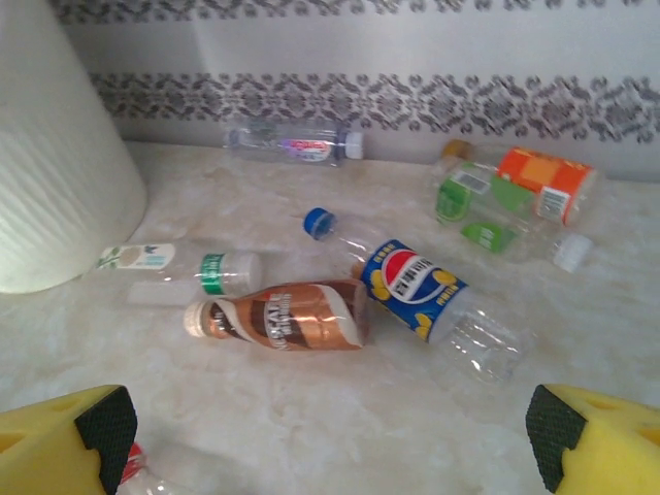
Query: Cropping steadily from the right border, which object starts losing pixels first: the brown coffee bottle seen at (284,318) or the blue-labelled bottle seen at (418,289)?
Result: the blue-labelled bottle
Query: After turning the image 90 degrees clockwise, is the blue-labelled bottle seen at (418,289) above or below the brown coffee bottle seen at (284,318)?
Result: below
